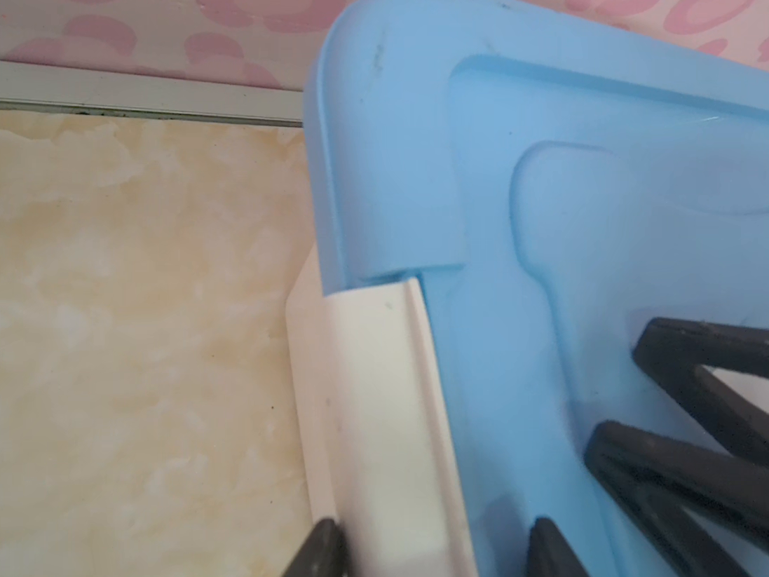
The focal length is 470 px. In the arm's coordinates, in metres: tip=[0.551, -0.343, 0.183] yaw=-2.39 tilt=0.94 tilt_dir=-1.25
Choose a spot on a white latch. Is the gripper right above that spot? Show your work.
White latch: pixel (388, 411)
Where the gripper would land: (427, 549)
Error right in the image ≈ -0.014 m
Error up in the image ≈ 0.023 m
Image right, in the arm's axes = (cos(yaw), sin(yaw)) = (cos(-2.39), sin(-2.39)) = (-0.731, -0.683)
Image up, in the arm's axes = (-sin(yaw), cos(yaw)) = (0.683, -0.731)
Move = error right * image right + error up * image up = -0.014 * (-0.731, -0.683) + 0.023 * (0.683, -0.731) = (0.026, -0.007) m
Goal = tip + move = (0.551, -0.343) + (0.026, -0.007) = (0.577, -0.350) m
Length of the move = sqrt(0.026^2 + (-0.007)^2) = 0.027 m
Lined up (within 0.02 m)? 0.027 >= 0.02, so no
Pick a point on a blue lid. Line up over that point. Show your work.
Blue lid: pixel (688, 206)
Where the gripper would land: (427, 549)
Error right in the image ≈ 0.095 m
Error up in the image ≈ 0.090 m
Image right, in the arm's axes = (cos(yaw), sin(yaw)) = (cos(-2.39), sin(-2.39)) = (-0.731, -0.683)
Image up, in the arm's axes = (-sin(yaw), cos(yaw)) = (0.683, -0.731)
Move = error right * image right + error up * image up = 0.095 * (-0.731, -0.683) + 0.090 * (0.683, -0.731) = (-0.008, -0.131) m
Goal = tip + move = (0.551, -0.343) + (-0.008, -0.131) = (0.543, -0.474) m
Length of the move = sqrt((-0.008)^2 + (-0.131)^2) = 0.131 m
Lined up to begin with (within 0.02 m)? 0.131 >= 0.02, so no
